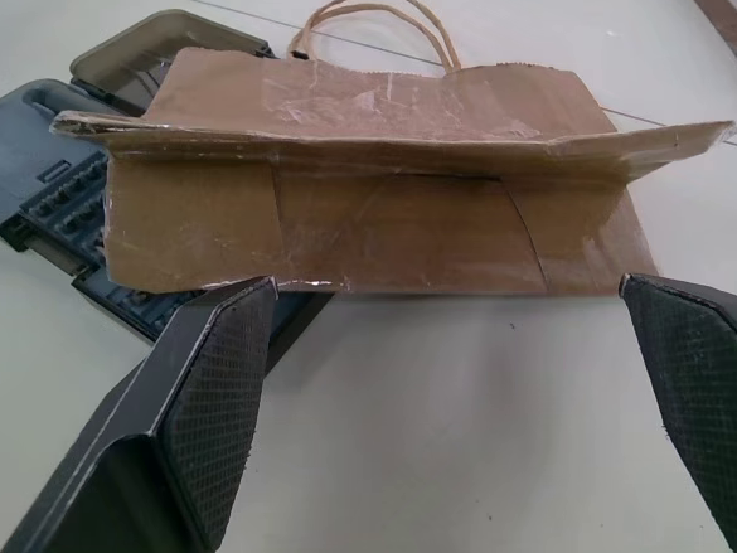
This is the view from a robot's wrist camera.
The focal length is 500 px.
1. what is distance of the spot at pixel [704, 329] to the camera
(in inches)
It's about 3.0in away.
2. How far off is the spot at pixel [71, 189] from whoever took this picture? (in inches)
About 7.6in from the camera.
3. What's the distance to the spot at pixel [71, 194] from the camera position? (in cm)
Approximately 19.2cm.
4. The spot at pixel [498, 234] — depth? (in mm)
Looks like 178mm.
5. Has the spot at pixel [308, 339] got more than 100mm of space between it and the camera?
Yes
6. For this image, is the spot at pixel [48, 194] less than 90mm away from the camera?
No
